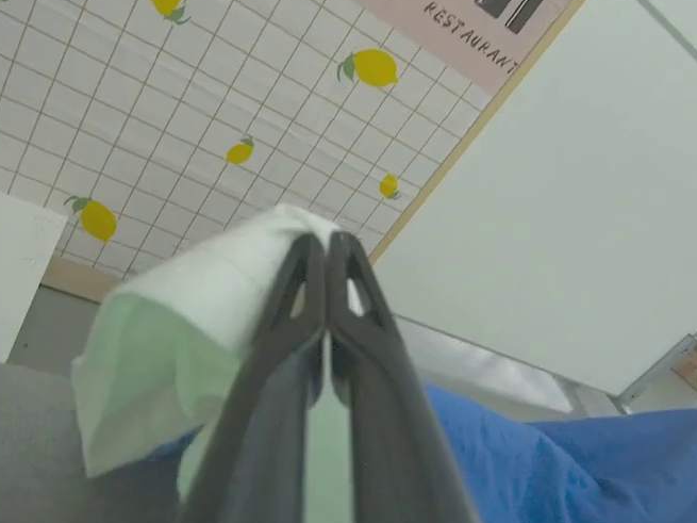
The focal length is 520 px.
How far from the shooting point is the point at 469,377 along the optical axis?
4.658 ft

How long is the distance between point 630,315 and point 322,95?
1196 millimetres

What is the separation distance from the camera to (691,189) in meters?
1.261

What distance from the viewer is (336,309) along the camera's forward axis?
83 millimetres

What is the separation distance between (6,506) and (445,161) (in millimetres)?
725

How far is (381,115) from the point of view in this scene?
2.477ft

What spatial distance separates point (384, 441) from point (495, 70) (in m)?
0.779

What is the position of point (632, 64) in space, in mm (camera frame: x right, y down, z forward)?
(552, -384, 1013)

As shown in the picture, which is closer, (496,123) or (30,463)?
(30,463)

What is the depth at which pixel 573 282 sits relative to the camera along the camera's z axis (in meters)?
1.366

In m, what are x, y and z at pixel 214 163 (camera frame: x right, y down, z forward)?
(-0.197, -0.145, 0.743)

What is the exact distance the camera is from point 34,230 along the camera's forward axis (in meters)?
0.689

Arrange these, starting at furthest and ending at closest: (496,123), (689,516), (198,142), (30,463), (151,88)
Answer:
1. (496,123)
2. (198,142)
3. (151,88)
4. (689,516)
5. (30,463)

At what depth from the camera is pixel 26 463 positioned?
0.860 feet

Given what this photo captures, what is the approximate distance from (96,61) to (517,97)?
2.463ft

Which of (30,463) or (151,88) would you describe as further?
(151,88)

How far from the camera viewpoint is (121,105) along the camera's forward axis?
0.660 m

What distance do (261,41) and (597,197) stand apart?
0.884 m

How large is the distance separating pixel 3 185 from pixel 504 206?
95.3cm

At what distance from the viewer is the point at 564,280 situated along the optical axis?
135.4cm

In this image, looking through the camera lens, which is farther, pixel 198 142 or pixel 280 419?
pixel 198 142

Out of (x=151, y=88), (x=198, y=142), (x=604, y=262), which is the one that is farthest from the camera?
(x=604, y=262)

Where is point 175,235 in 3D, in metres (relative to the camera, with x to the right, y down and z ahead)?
(-0.275, -0.041, 0.806)
